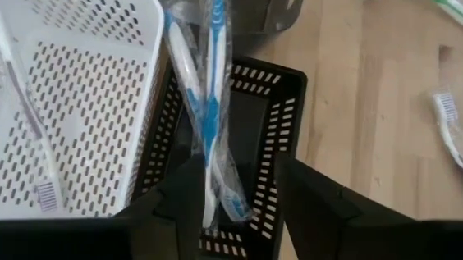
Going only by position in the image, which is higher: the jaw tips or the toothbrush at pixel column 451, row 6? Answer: The toothbrush at pixel column 451, row 6.
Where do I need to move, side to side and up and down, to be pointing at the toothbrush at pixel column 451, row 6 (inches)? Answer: Right: 10.4 inches / up: 2.8 inches.
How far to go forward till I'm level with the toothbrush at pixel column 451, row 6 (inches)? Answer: 9.2 inches.
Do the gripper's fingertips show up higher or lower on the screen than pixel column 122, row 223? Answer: Higher.
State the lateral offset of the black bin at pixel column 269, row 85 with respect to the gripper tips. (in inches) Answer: Right: 1.5 inches.
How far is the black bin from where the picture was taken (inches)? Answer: 9.4 inches.
